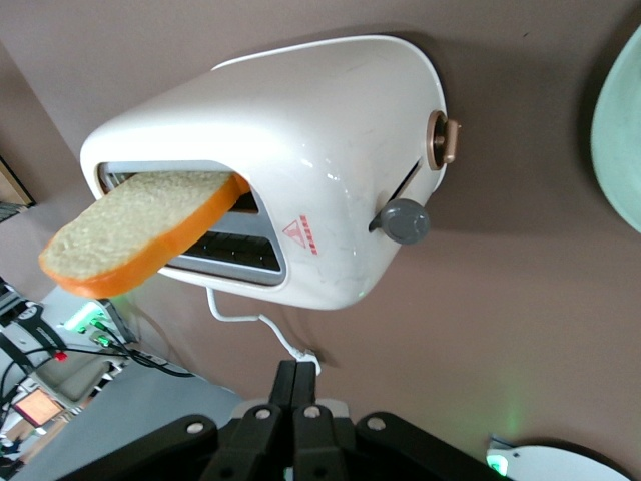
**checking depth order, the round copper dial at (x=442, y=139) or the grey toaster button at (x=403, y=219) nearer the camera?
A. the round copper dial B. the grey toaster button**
B. the grey toaster button

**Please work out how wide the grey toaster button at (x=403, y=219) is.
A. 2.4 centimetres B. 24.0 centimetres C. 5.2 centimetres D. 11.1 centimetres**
A. 2.4 centimetres

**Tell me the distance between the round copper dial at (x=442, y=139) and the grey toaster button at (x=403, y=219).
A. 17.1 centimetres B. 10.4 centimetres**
B. 10.4 centimetres

